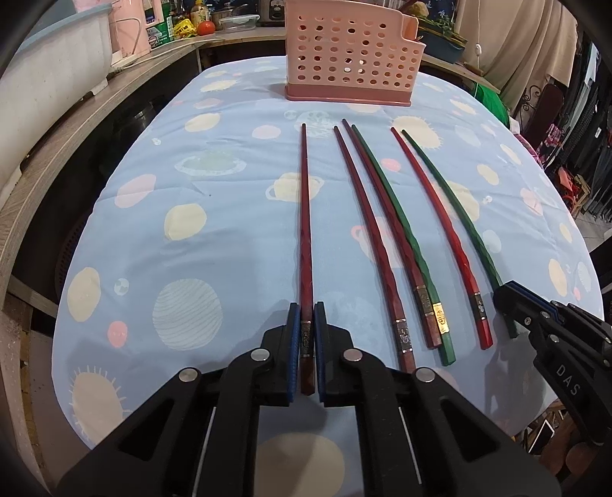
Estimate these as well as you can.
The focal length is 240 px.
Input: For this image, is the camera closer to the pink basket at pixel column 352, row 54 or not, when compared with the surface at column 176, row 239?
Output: no
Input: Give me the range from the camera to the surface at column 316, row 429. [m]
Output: 0.095
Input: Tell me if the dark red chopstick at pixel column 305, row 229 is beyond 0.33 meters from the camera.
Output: no
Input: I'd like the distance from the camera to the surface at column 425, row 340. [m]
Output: 0.120
